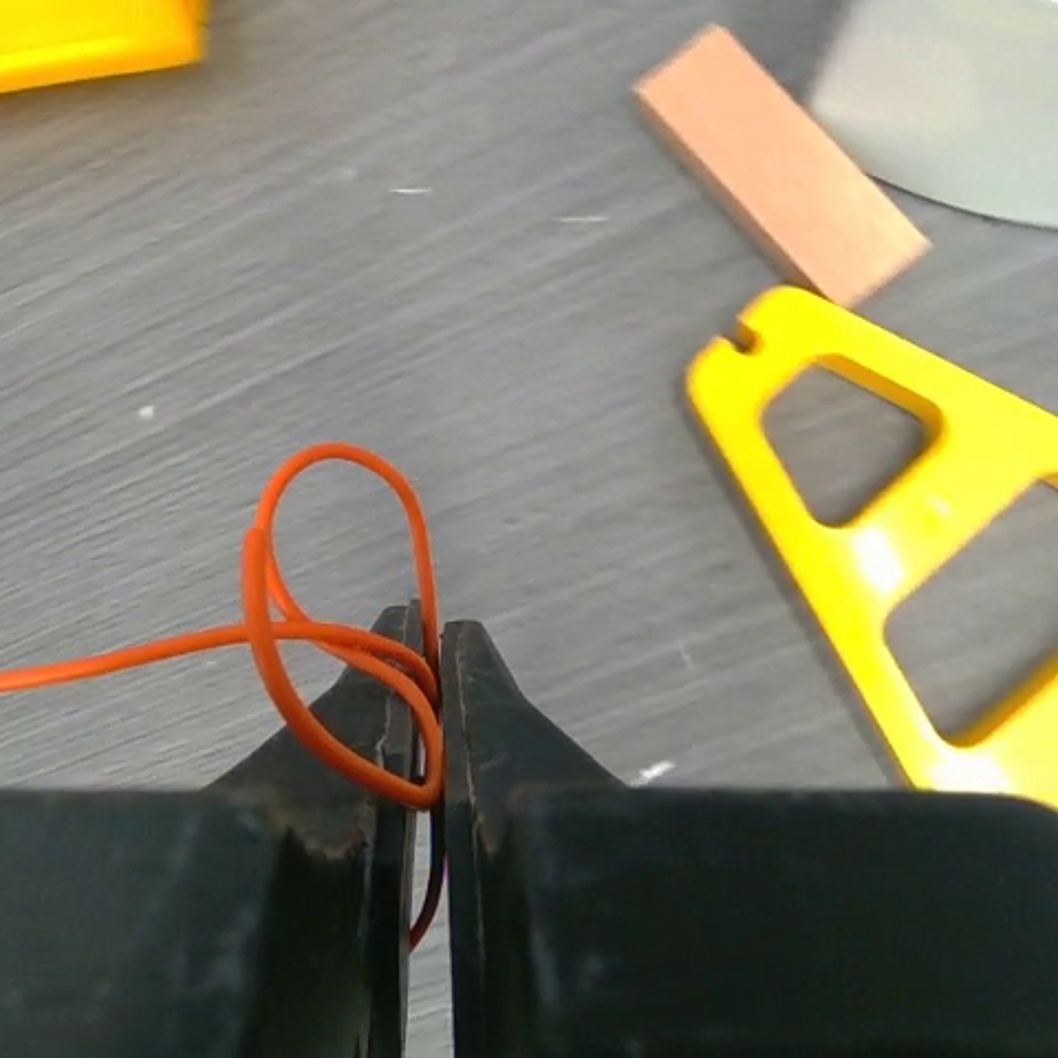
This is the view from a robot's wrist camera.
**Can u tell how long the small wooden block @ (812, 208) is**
Around 7.5 cm, longest side.

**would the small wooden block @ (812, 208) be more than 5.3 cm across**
Nope.

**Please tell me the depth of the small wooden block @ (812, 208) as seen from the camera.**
22.1 cm.

